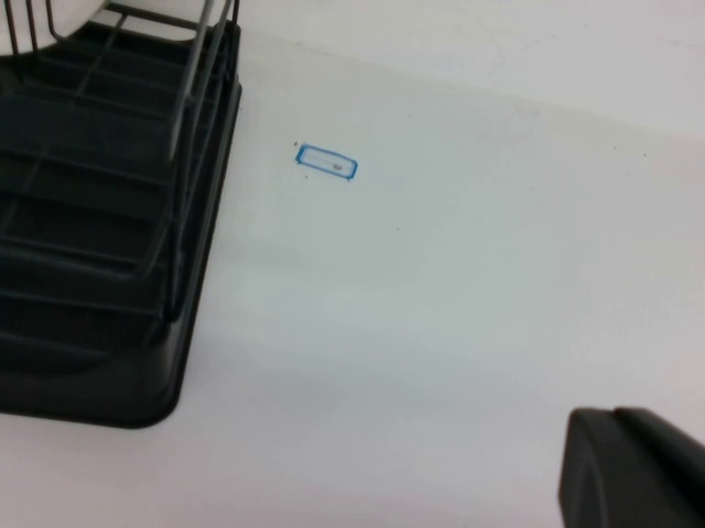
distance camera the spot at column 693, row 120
about 58.6 centimeters
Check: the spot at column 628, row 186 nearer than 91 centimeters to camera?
yes
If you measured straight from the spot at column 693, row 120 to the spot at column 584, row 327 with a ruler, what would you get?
about 32.8 centimeters
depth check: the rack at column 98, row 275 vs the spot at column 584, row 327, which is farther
the spot at column 584, row 327
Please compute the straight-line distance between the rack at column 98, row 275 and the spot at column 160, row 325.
about 4.3 centimeters
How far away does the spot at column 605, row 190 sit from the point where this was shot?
about 48.6 centimeters
